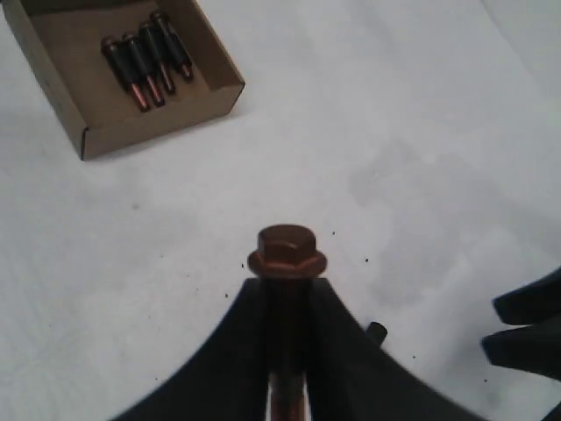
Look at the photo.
Which one is less deep in the scene, the bolt seen at (287,253) or the spot at (103,372)?
=> the bolt seen at (287,253)
